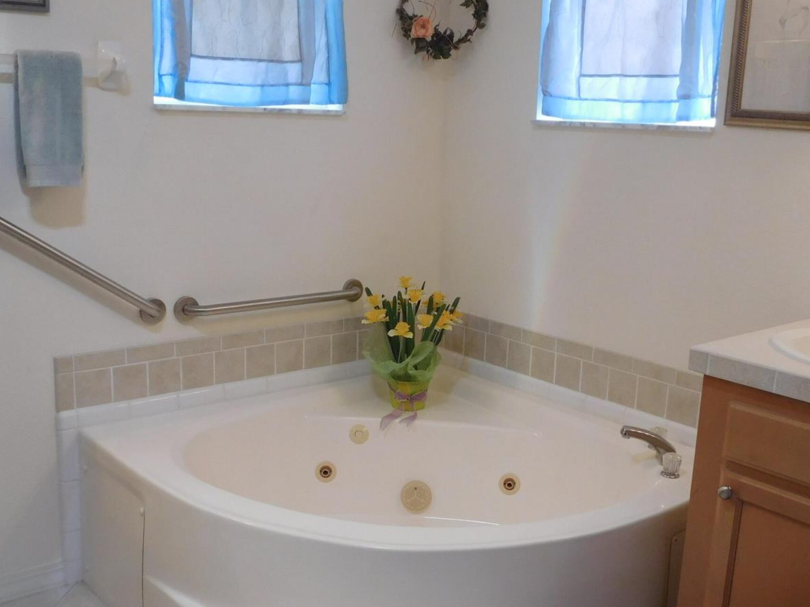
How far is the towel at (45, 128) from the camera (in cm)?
239.5
